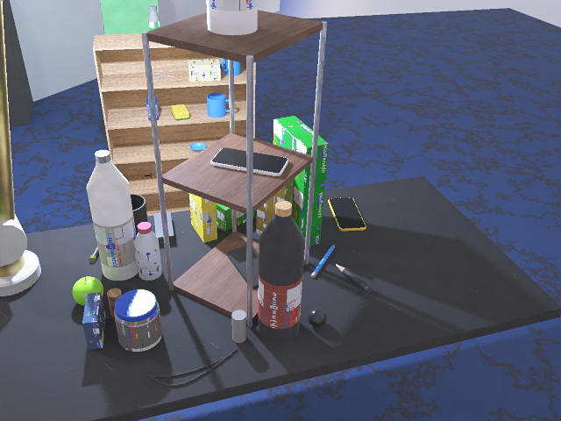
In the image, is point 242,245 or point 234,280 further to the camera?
point 242,245

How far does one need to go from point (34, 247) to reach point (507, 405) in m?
1.517

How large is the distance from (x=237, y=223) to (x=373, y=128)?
2.256 metres

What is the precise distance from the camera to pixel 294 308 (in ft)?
3.551

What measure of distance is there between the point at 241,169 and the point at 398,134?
251.6cm

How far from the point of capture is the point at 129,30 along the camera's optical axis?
310.8 cm

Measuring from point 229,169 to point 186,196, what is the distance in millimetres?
1648

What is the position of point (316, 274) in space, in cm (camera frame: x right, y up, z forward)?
(8.5, -15.4, 129.6)

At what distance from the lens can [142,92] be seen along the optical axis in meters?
2.384

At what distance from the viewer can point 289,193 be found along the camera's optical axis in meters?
1.334

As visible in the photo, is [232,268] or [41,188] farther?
[41,188]

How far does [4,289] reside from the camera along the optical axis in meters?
1.197

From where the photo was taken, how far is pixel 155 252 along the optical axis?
4.062ft

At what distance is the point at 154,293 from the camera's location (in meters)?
1.234

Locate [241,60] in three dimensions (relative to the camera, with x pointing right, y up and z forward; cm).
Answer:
(-6.1, 23.4, 85.0)

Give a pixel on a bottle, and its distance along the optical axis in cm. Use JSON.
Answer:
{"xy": [147, 253], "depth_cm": 122.6}

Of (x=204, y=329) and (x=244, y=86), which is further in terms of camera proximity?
(x=244, y=86)

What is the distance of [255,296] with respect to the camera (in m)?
1.216
